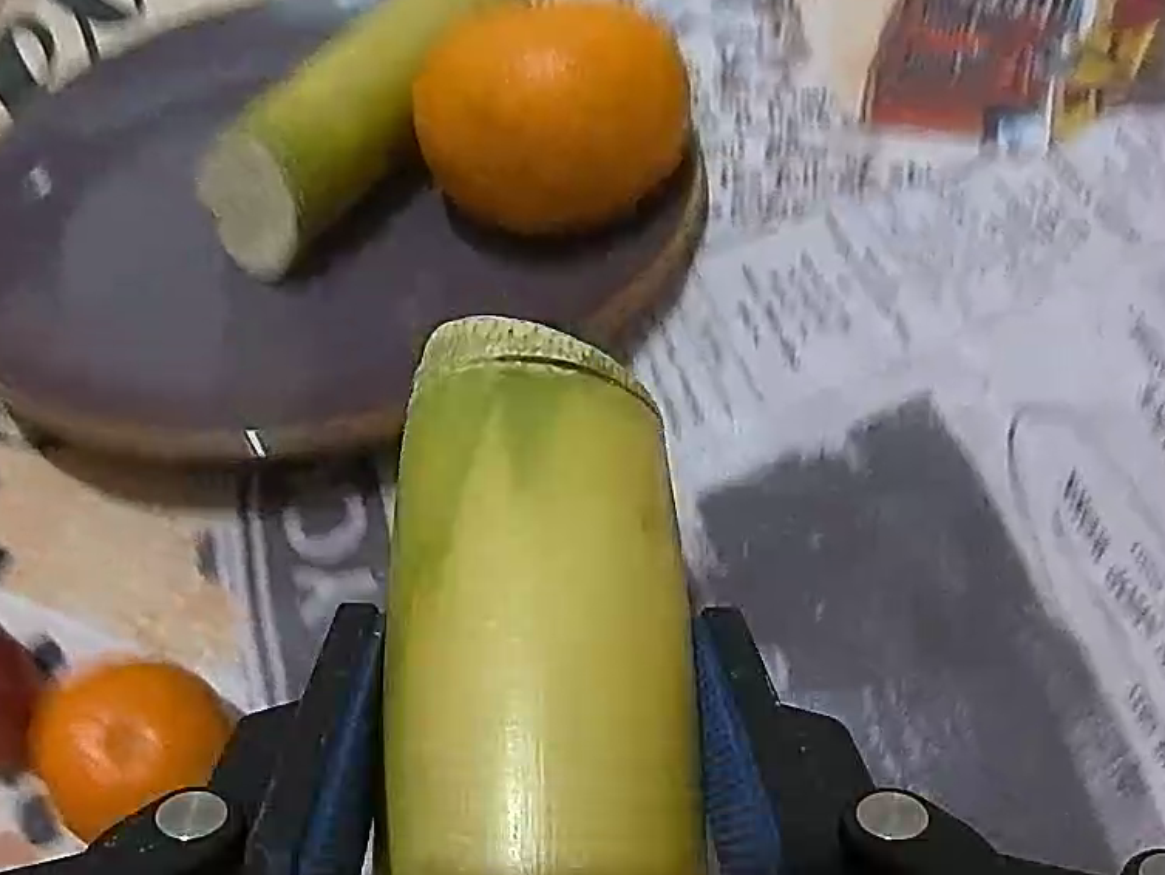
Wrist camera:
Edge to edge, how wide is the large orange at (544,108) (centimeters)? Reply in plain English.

The width of the large orange at (544,108) is 5.8 centimeters.

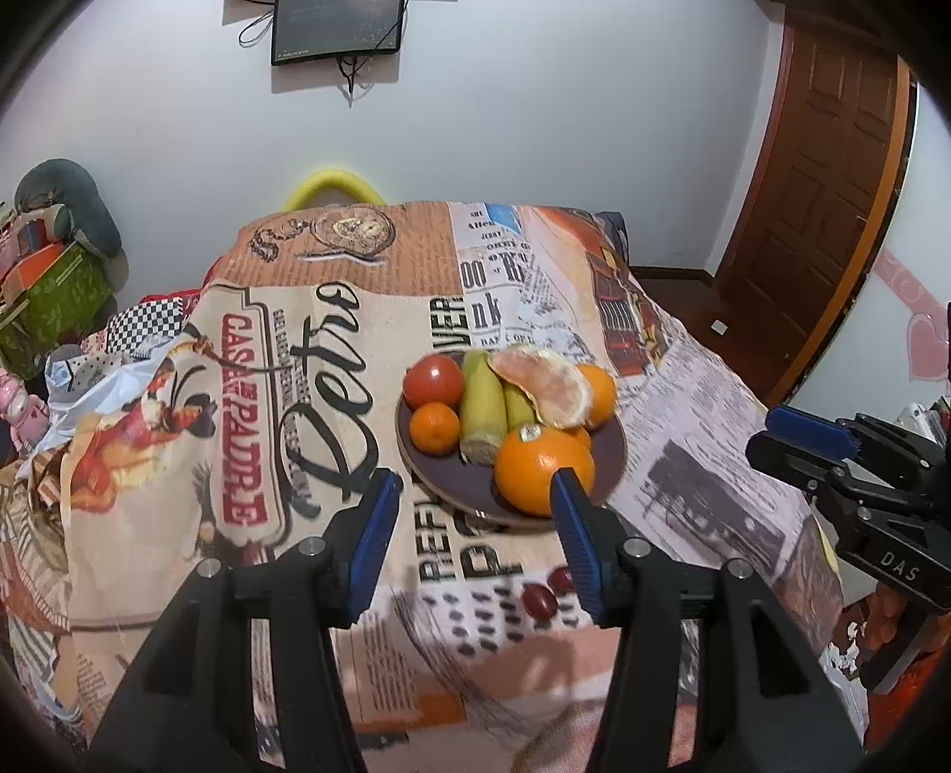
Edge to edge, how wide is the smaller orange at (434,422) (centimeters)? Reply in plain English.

The width of the smaller orange at (434,422) is 3.6 centimeters.

